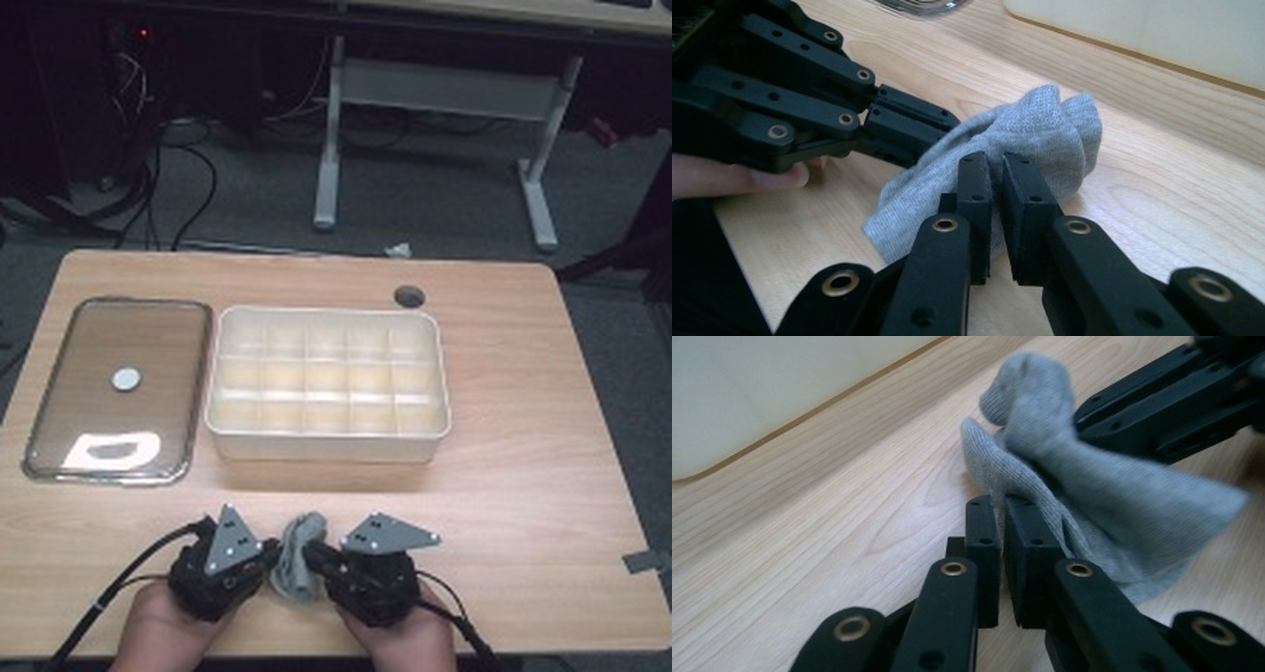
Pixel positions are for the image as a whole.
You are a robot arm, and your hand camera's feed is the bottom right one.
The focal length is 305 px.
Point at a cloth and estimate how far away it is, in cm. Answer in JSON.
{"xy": [1092, 497], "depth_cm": 8.3}
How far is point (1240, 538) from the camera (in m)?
0.125
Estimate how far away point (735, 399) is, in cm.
12.7
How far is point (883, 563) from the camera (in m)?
0.118
